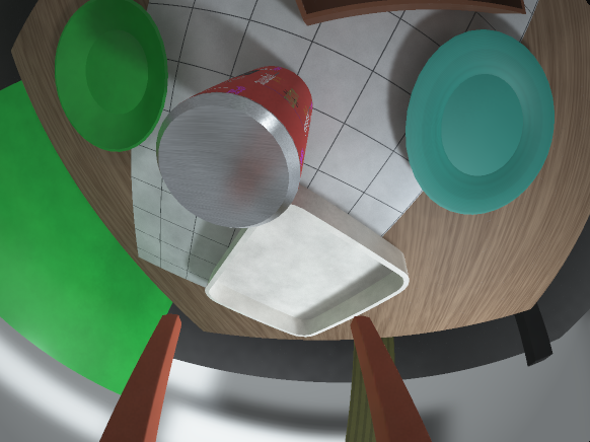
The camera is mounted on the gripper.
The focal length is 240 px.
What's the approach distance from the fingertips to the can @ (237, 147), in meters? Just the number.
0.027

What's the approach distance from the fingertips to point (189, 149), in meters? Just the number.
0.032

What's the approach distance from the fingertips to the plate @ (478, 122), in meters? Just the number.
0.103

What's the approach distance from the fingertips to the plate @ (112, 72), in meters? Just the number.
0.171

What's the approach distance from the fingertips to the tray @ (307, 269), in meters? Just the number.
0.171

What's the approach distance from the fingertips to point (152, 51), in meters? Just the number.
0.149

